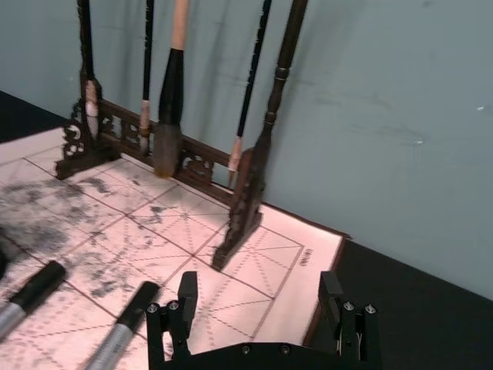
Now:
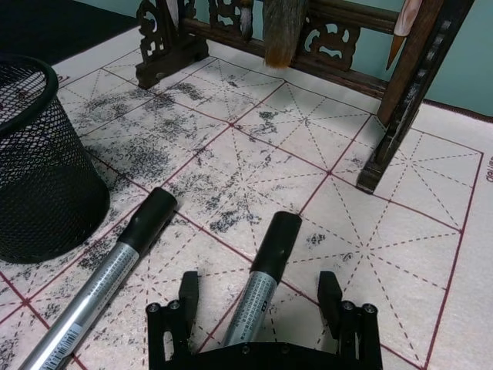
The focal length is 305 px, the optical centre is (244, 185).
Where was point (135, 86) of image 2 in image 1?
[51, 176]
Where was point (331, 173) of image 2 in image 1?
[194, 255]
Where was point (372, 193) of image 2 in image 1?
[220, 271]
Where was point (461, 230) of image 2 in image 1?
[272, 298]
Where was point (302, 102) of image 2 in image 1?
[186, 201]
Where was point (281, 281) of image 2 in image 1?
[136, 333]
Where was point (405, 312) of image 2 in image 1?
hidden
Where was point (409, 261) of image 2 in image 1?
[233, 319]
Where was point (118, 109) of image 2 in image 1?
[32, 194]
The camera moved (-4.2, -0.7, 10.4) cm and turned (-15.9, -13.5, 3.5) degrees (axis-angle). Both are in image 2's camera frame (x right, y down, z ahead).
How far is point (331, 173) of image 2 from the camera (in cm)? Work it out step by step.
Match in image 1: (194, 255)
Lens distortion: small
With the camera's turn undone = (194, 255) rotated by (15.9, 13.5, -3.5) degrees = (269, 169)
Parallax in x = 269 − 331 = -62 px
Pixels from centre = 269 − 244 = 25 px
Depth = (focal length × move right − pixels from centre × move ahead) / parallax = (305 × (-4.2) − 25 × 10.4) / (-62) = (-1281 − 260) / (-62) = -1541 / (-62) = 24.9 cm
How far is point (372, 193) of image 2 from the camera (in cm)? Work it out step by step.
Match in image 1: (220, 271)
Lens distortion: small
With the camera's turn undone = (220, 271) rotated by (15.9, 13.5, -3.5) degrees = (295, 183)
Parallax in x = 295 − 372 = -77 px
Pixels from centre = 295 − 244 = 51 px
Depth = (focal length × move right − pixels from centre × move ahead) / parallax = (305 × (-4.2) − 51 × 10.4) / (-77) = (-1281 − 530.4) / (-77) = -1811.4 / (-77) = 23.5 cm
